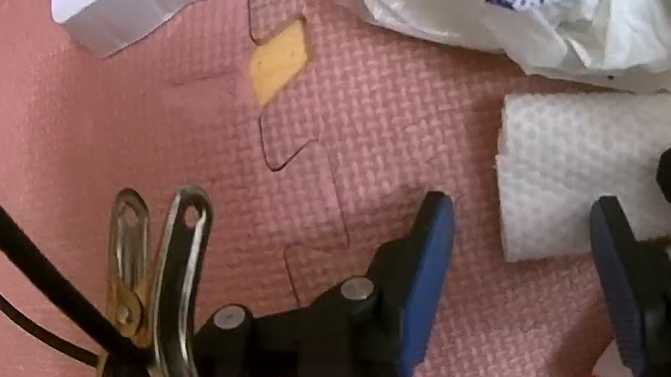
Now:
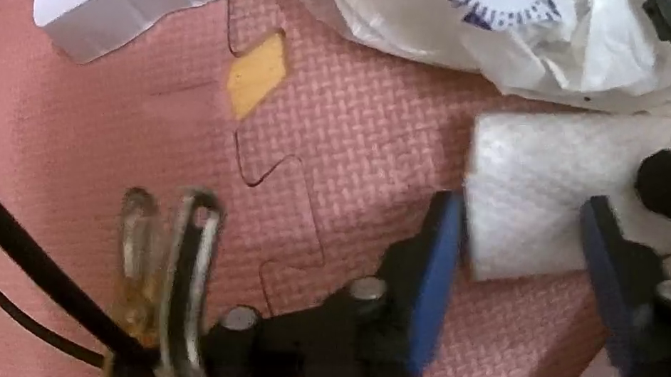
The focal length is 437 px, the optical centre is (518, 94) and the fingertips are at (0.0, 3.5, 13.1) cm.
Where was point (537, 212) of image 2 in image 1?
[567, 194]
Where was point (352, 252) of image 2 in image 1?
[376, 233]
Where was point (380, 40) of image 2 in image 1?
[402, 24]
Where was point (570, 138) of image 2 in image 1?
[596, 119]
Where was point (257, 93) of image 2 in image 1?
[279, 79]
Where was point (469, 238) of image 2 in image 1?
[500, 220]
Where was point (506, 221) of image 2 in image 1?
[535, 203]
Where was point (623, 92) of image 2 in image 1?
[645, 69]
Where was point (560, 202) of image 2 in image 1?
[590, 183]
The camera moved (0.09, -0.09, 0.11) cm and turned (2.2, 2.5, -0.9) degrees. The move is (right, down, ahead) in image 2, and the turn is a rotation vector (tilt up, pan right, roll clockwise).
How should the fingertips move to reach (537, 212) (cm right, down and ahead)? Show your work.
In image 1: (567, 194)
Lens distortion: small
Corrected for the turn = (567, 194) rotated by (-2.2, -2.5, 0.9) degrees = (546, 212)
Disparity in x = 546 - 537 = 9 px, too small to triangulate
Depth ≈ 11.9 cm
Right of the camera = (x - centre x) · depth / focal length = (537 - 518) · 11.9 / 437 = 0.5 cm
Down from the camera = (y - centre y) · depth / focal length = (212 - 94) · 11.9 / 437 = 3.2 cm
Offset = (right, down, depth) - fingertips = (0.5, 3.2, 11.9) - (0.0, 3.5, 13.1) = (0.5, -0.3, -1.2) cm
Between the fingers? yes
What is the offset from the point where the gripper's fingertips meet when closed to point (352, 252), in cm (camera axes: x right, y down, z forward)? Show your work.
In image 1: (376, 233)
Lens distortion: too large to triangulate
Depth ≈ 11.6 cm
Right of the camera ≈ -4.9 cm
Down from the camera ≈ 4.6 cm
Offset = (right, down, depth) - fingertips = (-4.9, 4.6, 11.6) - (0.0, 3.5, 13.1) = (-4.9, 1.1, -1.5) cm
Between the fingers? maybe
